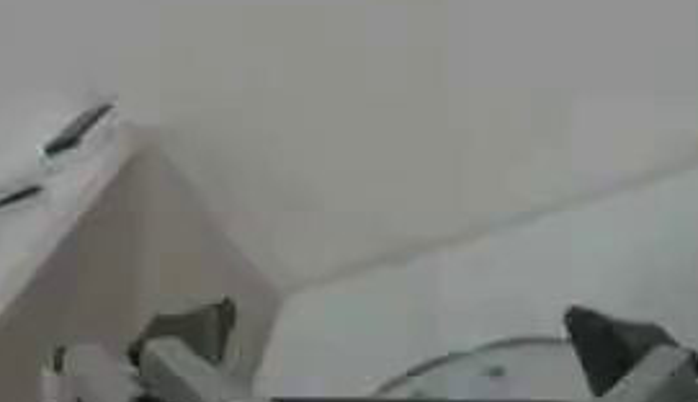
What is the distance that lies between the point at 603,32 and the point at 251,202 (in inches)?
13.80

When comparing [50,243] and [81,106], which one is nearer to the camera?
[50,243]

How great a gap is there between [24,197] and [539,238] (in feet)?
1.389

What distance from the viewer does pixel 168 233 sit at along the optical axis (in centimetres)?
82.6

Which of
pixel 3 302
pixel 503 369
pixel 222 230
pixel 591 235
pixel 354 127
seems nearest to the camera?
pixel 3 302

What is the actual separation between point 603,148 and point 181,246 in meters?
0.403

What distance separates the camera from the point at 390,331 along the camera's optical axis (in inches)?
27.66

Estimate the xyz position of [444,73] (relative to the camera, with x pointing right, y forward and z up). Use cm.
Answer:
(8.1, 71.8, 11.0)

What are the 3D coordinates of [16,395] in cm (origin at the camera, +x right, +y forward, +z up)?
(-35.3, 93.4, -20.4)

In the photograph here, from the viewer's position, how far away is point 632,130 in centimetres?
71.5

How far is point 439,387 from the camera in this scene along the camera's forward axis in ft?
1.970

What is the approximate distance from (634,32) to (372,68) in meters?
0.220

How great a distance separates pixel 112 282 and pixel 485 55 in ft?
1.415

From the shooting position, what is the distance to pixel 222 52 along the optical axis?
0.741 m

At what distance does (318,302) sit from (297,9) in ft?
0.875

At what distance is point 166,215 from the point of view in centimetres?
81.8

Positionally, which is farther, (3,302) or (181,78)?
(181,78)

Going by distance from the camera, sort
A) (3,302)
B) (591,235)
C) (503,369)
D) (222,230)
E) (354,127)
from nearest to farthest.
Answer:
(3,302)
(503,369)
(591,235)
(354,127)
(222,230)

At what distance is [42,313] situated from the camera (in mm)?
883

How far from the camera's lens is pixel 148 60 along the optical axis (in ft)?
2.470

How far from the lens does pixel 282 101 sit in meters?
0.752

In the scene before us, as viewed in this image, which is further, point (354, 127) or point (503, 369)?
point (354, 127)

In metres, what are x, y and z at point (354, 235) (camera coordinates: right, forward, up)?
(0.005, 0.799, -0.030)
